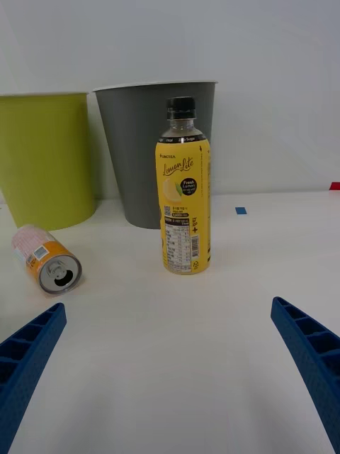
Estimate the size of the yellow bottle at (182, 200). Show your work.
Real size ≈ 20.6 cm
Edges: (182, 97), (182, 274)
Size in the image = 274 − 97 = 177 px
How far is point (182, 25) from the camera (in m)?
0.507
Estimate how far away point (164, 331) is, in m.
0.272
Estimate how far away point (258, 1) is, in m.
0.488
